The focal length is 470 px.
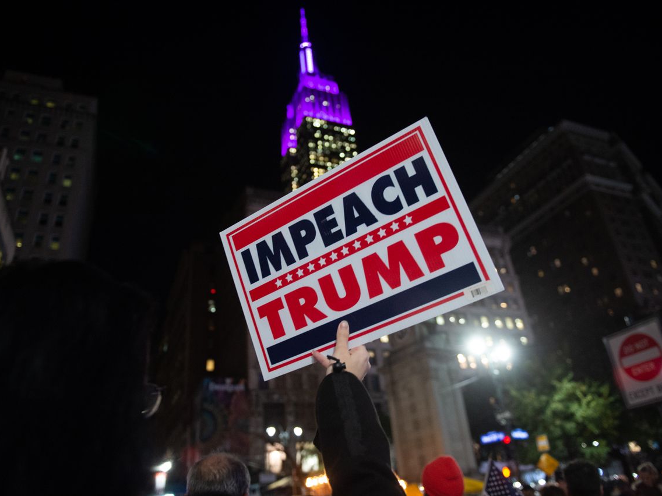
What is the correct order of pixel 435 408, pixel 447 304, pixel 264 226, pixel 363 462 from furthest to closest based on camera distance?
pixel 435 408
pixel 264 226
pixel 447 304
pixel 363 462

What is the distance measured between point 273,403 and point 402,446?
157 feet

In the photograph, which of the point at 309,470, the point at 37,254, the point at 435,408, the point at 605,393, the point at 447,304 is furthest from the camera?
the point at 37,254

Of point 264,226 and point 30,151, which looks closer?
point 264,226

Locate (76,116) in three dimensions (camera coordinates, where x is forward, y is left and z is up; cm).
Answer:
(7379, 4099, 2112)

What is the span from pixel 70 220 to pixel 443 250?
72.6 m

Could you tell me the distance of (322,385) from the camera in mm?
1911

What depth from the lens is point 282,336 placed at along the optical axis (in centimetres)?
331

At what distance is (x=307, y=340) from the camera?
3.13m

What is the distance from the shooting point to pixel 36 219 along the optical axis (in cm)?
6250

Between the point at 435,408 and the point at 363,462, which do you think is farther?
the point at 435,408

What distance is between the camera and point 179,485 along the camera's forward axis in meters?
20.0

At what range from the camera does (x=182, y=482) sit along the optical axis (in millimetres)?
23034

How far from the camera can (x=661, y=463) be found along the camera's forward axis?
92.0 ft

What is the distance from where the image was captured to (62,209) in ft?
213

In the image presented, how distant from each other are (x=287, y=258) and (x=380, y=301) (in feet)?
2.67

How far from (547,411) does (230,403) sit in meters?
41.4

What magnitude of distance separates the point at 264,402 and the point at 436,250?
6780 cm

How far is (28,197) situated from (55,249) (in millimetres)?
8701

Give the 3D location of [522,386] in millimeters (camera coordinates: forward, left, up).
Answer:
(43041, -17338, -12554)

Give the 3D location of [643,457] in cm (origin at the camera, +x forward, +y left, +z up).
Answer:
(3629, -2362, -1588)

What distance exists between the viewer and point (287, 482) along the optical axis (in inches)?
993

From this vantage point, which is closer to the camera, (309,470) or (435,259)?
(435,259)
